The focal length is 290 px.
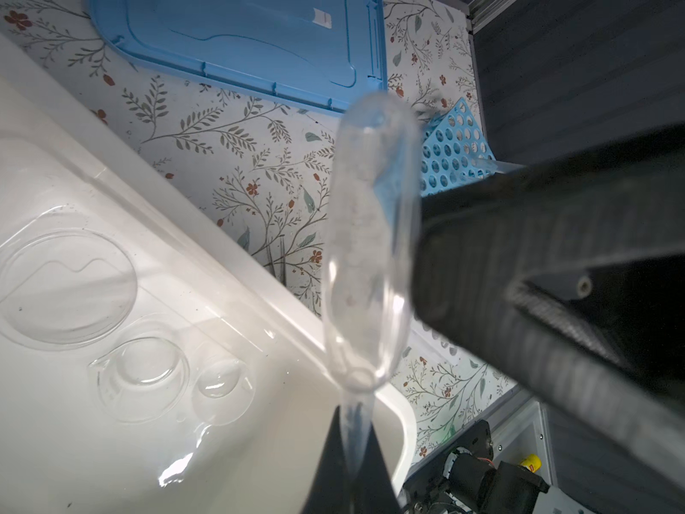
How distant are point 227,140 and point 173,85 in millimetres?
67

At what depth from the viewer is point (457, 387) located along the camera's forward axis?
487 mm

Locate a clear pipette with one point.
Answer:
(367,249)

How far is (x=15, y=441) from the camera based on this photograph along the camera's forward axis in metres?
0.228

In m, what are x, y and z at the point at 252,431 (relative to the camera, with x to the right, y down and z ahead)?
(-0.097, 0.177, 0.316)

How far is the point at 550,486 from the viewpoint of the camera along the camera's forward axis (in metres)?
0.341

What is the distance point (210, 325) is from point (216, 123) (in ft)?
0.663

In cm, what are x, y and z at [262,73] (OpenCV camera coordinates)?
(-9.3, -20.0, 33.9)

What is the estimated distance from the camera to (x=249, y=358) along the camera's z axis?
31.9cm

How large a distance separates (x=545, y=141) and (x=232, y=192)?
58.4 cm

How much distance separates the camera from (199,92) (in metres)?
0.310

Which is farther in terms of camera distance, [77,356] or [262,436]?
[262,436]

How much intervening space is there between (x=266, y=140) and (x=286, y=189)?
0.058 m

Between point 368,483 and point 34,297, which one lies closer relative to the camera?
point 368,483

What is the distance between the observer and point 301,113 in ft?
1.213

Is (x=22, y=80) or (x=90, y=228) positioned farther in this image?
(x=90, y=228)

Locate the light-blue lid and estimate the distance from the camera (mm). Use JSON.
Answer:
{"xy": [250, 40], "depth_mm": 334}

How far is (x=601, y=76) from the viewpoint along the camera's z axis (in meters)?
0.467

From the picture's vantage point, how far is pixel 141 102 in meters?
0.283

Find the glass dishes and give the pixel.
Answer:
(61, 285)
